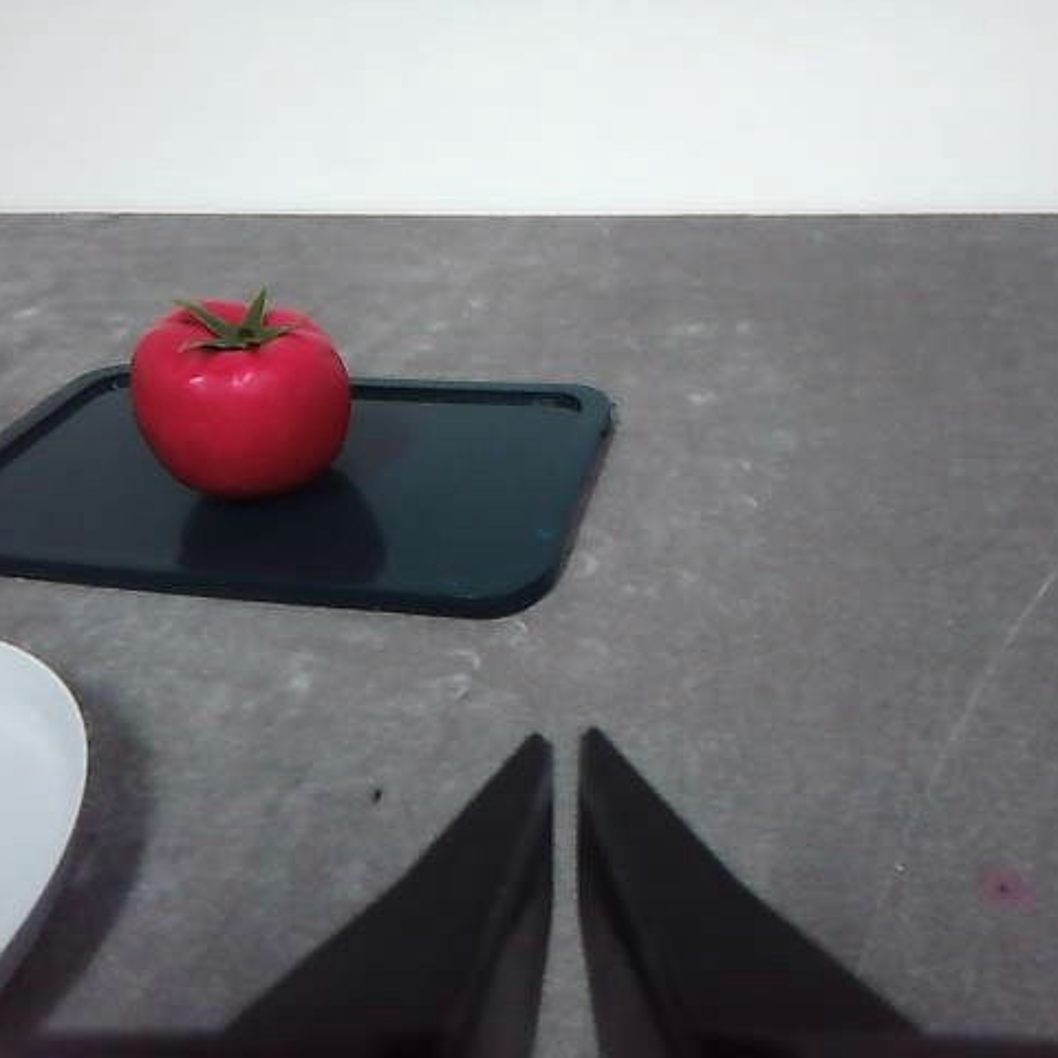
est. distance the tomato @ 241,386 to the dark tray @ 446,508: 8.7 centimeters
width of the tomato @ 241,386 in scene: 7.9 centimeters
